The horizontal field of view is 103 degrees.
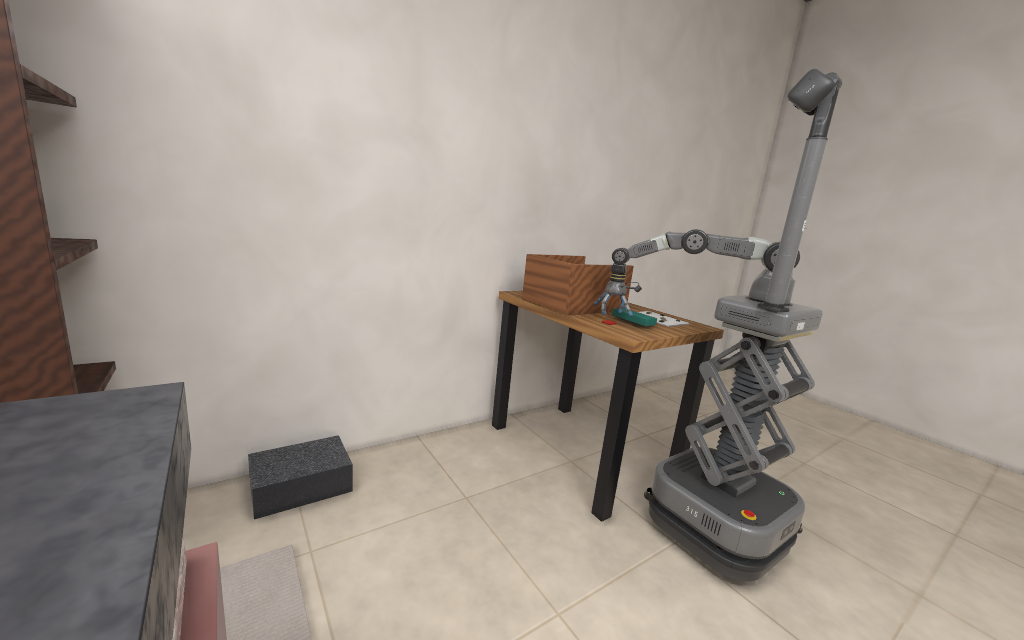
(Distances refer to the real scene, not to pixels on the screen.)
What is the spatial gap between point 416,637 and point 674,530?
991 mm

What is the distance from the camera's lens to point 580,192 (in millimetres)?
2375

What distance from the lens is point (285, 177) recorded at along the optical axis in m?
1.551

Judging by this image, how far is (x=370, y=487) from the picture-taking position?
1.751m

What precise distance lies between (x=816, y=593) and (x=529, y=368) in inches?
62.17

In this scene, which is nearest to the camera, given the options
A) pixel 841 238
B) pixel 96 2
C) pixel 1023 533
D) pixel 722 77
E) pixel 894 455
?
pixel 96 2

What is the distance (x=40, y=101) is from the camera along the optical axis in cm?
113.3

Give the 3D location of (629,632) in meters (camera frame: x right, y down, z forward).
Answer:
(0.353, 0.939, 1.239)

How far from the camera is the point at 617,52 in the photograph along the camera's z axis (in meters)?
2.265

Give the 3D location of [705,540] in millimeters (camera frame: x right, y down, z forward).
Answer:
(702, 800, 1496)

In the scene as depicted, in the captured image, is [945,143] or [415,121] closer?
[415,121]

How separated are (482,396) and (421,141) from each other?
1.358 metres

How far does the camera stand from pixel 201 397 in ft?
5.191

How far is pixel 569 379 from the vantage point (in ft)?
8.345

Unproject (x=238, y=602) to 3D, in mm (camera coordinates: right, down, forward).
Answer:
(-793, 819, 1195)

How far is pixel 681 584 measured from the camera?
4.678 feet

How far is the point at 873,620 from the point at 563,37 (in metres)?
2.669

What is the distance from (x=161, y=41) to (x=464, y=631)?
2004mm

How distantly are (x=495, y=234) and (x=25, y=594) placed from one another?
1942mm

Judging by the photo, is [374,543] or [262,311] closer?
[374,543]

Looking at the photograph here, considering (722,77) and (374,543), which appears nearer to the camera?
(374,543)

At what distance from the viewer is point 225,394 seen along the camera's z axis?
5.332 ft

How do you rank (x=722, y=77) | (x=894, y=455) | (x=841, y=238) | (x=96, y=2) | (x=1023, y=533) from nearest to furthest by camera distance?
1. (x=96, y=2)
2. (x=1023, y=533)
3. (x=894, y=455)
4. (x=722, y=77)
5. (x=841, y=238)
